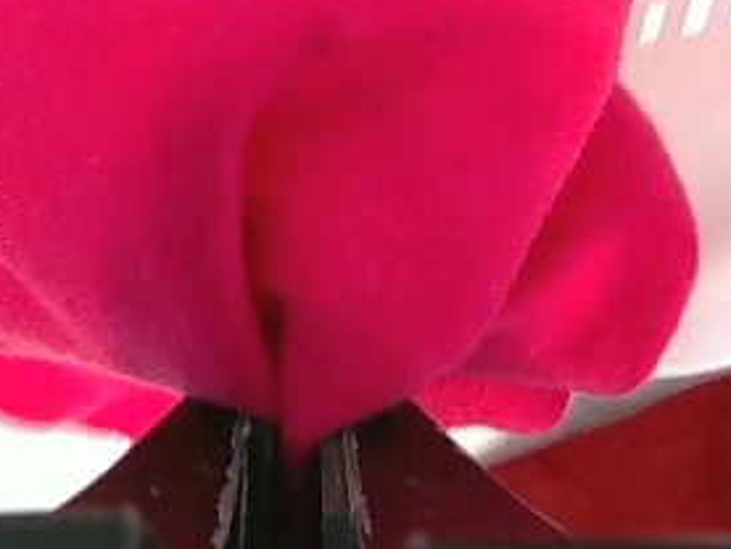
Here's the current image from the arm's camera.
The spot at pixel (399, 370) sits 11 cm from the camera.
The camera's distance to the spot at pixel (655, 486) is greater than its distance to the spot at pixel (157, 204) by 16 cm.
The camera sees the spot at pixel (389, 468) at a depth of 9 cm.
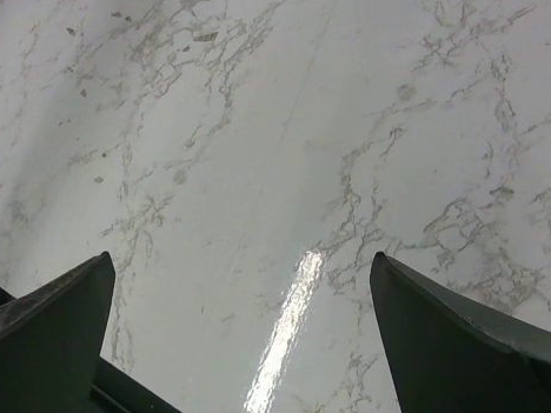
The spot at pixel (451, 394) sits 9 cm from the camera.
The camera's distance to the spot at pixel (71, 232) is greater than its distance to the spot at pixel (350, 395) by 13 cm.
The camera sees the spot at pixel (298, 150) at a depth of 36 cm.
